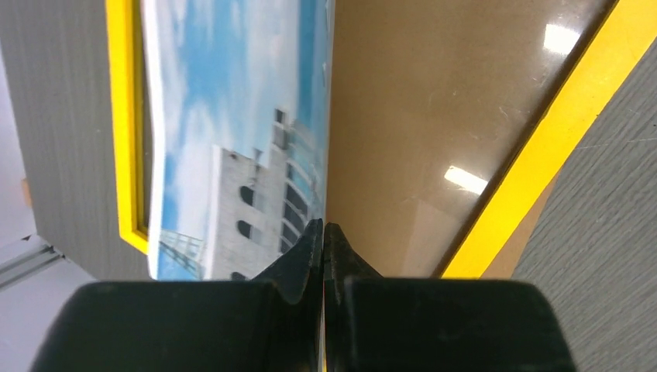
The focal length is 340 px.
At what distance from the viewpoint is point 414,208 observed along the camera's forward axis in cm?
23.6

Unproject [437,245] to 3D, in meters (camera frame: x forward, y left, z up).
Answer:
(0.241, -0.079, -0.041)

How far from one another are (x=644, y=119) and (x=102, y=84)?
42.4 cm

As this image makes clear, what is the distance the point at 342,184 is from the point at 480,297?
221 millimetres

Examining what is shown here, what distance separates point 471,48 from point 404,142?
0.218 ft

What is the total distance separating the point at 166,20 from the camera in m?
0.25

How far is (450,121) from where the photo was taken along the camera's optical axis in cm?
20.3

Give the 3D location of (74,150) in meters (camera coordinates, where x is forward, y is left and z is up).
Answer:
(0.399, 0.305, 0.045)

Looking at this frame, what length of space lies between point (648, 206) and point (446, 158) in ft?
0.36

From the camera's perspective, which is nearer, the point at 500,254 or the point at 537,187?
the point at 537,187

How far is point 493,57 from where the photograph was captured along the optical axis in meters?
0.18

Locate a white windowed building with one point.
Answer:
(260, 203)

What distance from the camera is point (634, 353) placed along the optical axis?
0.22 metres

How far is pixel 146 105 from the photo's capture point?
1.000ft

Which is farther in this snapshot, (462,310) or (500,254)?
(500,254)

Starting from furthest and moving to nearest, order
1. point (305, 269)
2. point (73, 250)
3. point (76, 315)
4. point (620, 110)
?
point (73, 250)
point (620, 110)
point (305, 269)
point (76, 315)

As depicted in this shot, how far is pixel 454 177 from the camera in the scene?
0.709 ft

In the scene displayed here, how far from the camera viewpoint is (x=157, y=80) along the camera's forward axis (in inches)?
10.70
